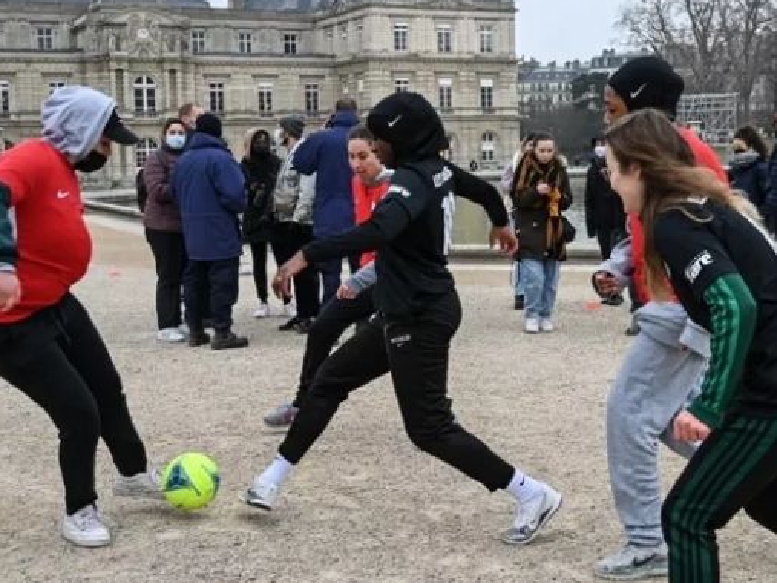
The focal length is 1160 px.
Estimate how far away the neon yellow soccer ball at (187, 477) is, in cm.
495.7
